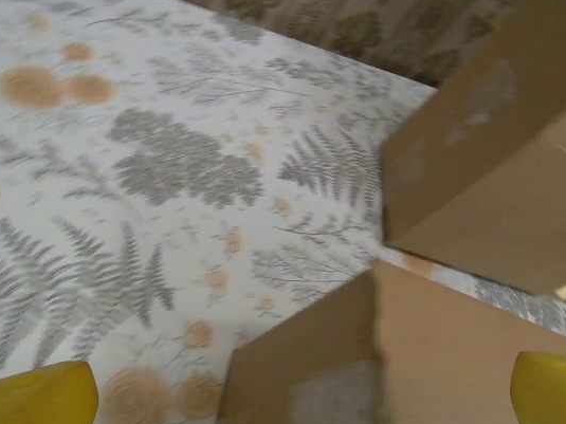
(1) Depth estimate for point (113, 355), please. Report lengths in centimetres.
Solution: 25 cm.
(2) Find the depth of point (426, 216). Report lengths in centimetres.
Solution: 36 cm.
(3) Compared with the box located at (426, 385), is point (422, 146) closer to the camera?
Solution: Nope.
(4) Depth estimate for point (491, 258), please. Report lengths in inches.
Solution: 16 in.
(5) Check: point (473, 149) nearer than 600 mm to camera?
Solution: Yep.
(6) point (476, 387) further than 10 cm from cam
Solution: Yep.
